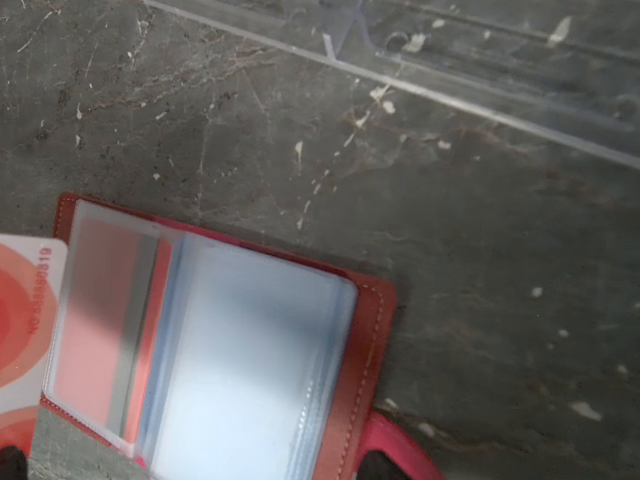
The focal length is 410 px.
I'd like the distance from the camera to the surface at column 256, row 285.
151 millimeters

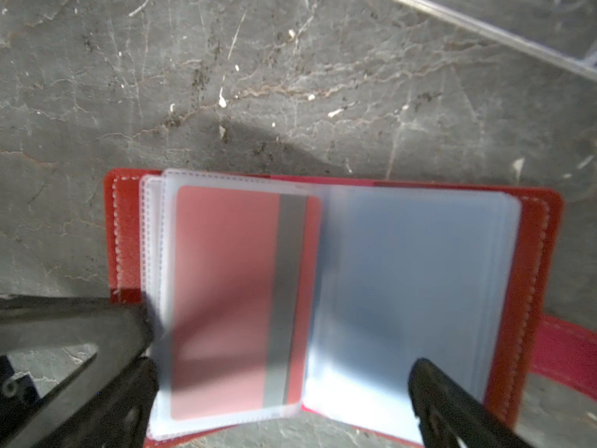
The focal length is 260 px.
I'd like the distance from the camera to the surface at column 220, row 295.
92 millimeters

